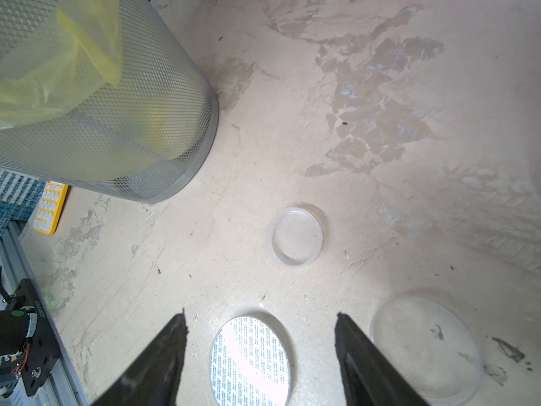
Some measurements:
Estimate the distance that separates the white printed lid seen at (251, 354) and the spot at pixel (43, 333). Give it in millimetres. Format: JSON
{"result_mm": 381}

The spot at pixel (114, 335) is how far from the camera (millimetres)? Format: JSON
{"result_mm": 299}

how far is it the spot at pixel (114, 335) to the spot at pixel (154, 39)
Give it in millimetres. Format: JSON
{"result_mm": 341}

